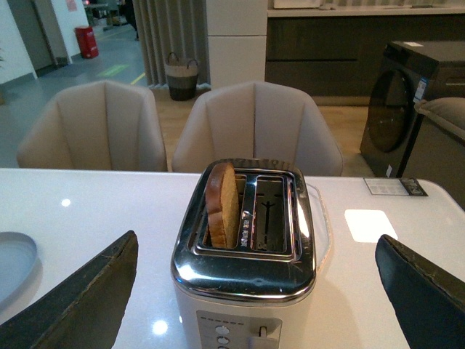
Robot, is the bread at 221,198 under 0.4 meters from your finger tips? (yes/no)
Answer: yes
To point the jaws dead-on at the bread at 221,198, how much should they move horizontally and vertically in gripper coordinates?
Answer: left 0.021 meters and down 0.119 meters
